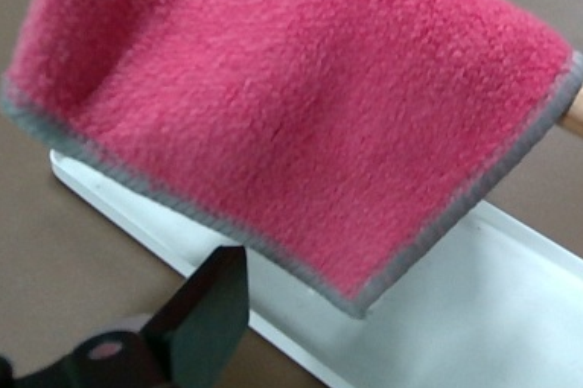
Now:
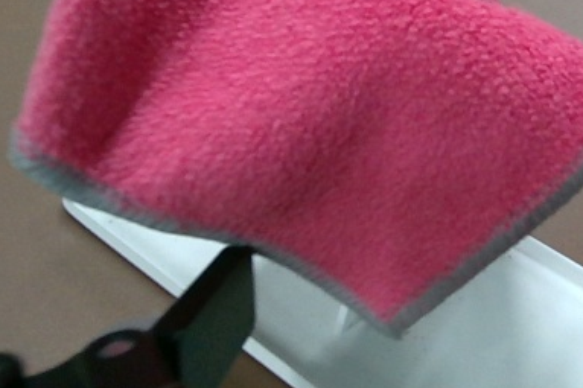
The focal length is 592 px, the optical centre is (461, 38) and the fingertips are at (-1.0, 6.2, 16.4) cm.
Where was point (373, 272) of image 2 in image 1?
[337, 247]
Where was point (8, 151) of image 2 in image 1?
out of view
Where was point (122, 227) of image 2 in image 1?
[109, 191]
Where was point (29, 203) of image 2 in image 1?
[20, 168]
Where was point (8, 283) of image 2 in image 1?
[0, 240]
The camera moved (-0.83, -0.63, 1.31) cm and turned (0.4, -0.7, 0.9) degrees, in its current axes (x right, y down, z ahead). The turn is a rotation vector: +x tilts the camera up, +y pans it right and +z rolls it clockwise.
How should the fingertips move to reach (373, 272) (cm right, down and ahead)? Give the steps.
Same point in image 1: (337, 247)
Lens distortion: small
With the camera's turn undone = (337, 247) rotated by (-0.4, 0.7, -0.9) degrees = (348, 253)
Shift in x = 348 − 373 = -25 px
Pixels from centre = 348 − 461 = -113 px
Depth = (focal length × move right − pixels from centre × move ahead) ÷ shift = (592 × (-0.83) − (-113) × 1.31) ÷ (-25) = (-491.36 − (-148.03)) ÷ (-25) = -343.33 ÷ (-25) = 13.7 cm
Right of the camera = (x − centre x) × depth ÷ focal length = (373 − 461) × 13.7 ÷ 592 = -2.0 cm
Down from the camera = (y − centre y) × depth ÷ focal length = (272 − 38) × 13.7 ÷ 592 = 5.4 cm
From the fingertips = (right, down, depth) − fingertips = (-2.0, 5.4, 13.7) − (-1.0, 6.2, 16.4) = (-1.0, -0.8, -2.7) cm
Between the fingers? maybe
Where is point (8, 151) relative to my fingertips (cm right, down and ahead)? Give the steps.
Same point in image 1: out of view, so can't triangulate
Estimated depth ≈ 24.1 cm
Right of the camera ≈ -18.7 cm
Down from the camera ≈ 4.7 cm
From the fingertips = (right, down, depth) − fingertips = (-18.7, 4.7, 24.1) − (-1.0, 6.2, 16.4) = (-17.7, -1.5, 7.7) cm
Between the fingers? no
